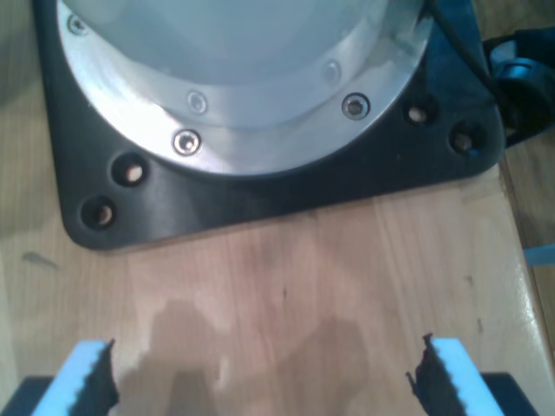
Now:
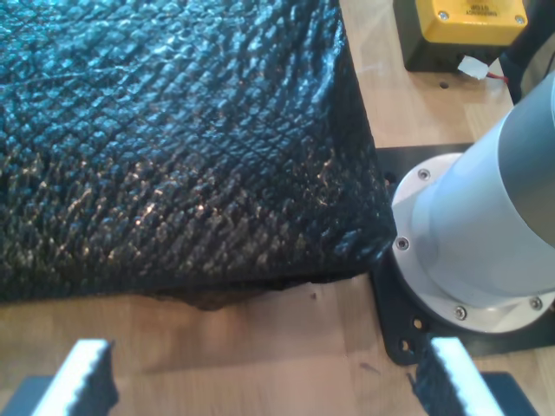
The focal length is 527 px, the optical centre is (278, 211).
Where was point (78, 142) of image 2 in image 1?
out of view
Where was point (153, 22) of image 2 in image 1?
out of view
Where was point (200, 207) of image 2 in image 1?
out of view
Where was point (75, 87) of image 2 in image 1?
out of view
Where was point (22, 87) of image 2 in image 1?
out of view
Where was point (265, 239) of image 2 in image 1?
out of view
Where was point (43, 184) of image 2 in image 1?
out of view
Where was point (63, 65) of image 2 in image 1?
out of view
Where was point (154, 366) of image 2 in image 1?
out of view
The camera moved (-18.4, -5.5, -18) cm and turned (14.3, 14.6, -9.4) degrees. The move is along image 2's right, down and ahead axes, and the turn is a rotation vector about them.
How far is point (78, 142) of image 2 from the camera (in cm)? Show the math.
Same point in image 1: out of view, so can't triangulate
Depth ≈ 24.3 cm
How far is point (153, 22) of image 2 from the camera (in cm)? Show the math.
Same point in image 1: out of view, so can't triangulate
Depth ≈ 28.1 cm
